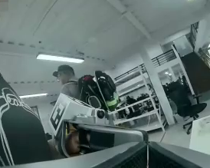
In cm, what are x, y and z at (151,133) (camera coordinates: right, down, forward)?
(107.1, 124.1, 257.4)

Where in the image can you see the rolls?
[206,122]

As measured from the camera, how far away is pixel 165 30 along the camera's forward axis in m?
2.459

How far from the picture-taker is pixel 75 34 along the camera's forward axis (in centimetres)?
224.1

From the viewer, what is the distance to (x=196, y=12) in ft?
6.244

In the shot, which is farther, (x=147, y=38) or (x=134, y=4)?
(x=147, y=38)

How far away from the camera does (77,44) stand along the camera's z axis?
257.9 cm

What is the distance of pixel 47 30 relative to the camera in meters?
1.913

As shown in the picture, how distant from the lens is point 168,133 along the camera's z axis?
79.13 inches

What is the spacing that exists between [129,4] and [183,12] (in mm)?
1446

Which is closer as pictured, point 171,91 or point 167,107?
point 171,91

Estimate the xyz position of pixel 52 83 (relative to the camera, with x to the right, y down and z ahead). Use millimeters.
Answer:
(-1773, -24, 4069)

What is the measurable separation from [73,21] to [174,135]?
2.730 meters

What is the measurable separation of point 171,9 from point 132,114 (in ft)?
9.286

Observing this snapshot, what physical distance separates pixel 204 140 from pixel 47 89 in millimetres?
4553

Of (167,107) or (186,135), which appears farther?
(167,107)

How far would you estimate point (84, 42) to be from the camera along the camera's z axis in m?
2.560

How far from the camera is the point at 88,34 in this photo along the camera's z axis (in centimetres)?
233.6
